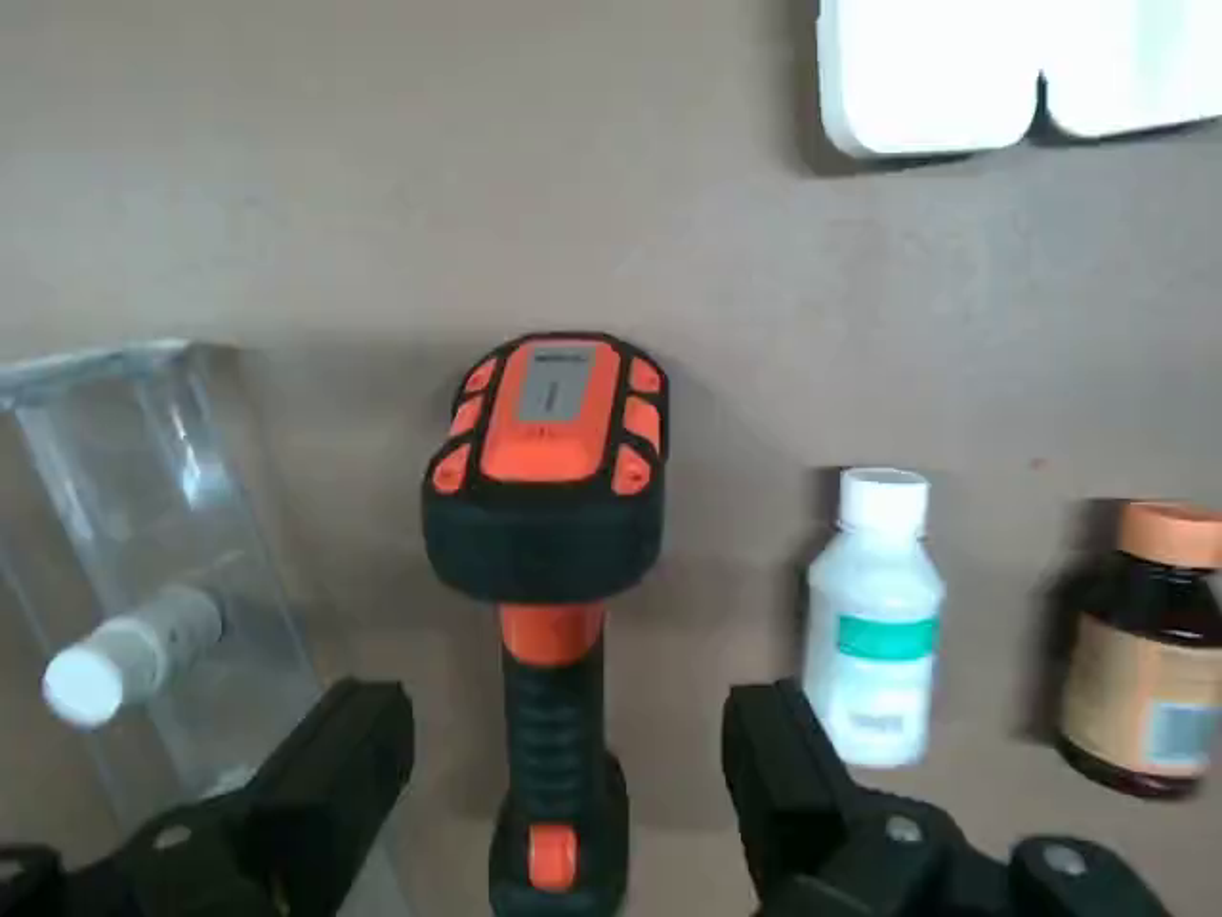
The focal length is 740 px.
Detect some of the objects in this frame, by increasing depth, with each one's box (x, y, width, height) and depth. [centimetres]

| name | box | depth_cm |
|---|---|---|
| orange black barcode scanner | [422, 332, 246, 585] | 19.1 |
| white plastic bottle | [802, 468, 143, 300] | 24.6 |
| brown bottle | [1060, 502, 162, 297] | 24.9 |
| white plastic bottle | [42, 585, 181, 145] | 25.3 |
| clear plastic container | [0, 342, 407, 575] | 29.2 |

